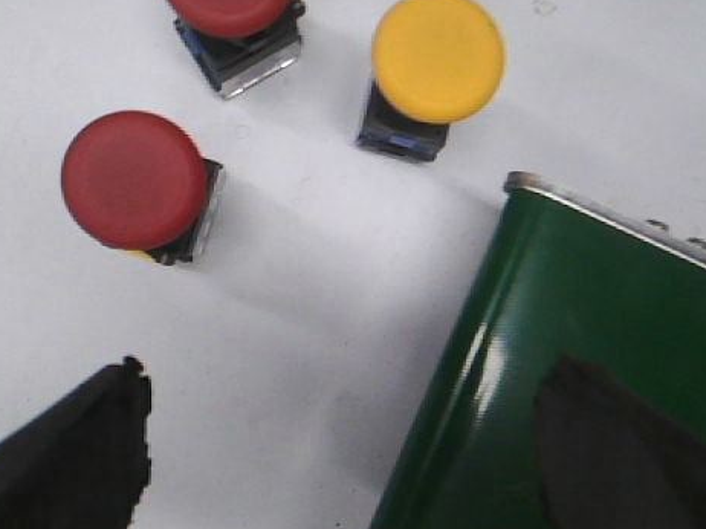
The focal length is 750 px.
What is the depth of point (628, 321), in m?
0.216
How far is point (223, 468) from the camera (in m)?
0.273
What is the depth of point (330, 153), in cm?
28.4
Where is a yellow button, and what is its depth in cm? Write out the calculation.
Location: (436, 52)
Opposite edges: (373, 56), (503, 56)
Size in the image = 503 − 373 = 130 px
Physical size ≈ 3.7 cm
Depth = focal length × physical size / size in the image = 750 × 3.7 / 130 = 21.3 cm
